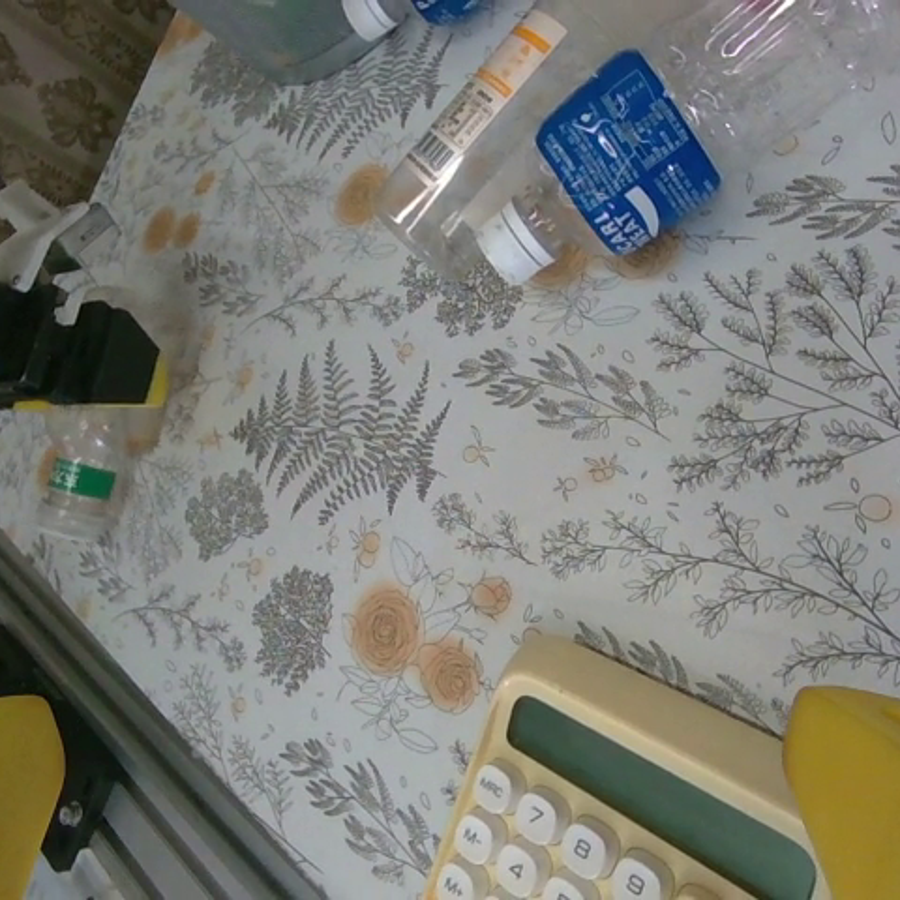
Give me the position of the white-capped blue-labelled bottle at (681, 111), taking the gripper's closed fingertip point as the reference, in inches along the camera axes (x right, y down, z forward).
3.7, -6.1, 6.5
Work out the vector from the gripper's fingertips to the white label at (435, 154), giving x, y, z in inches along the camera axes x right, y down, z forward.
0.3, -6.5, 8.9
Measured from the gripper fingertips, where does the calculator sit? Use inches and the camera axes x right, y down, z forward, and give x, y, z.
2.6, 3.0, 5.7
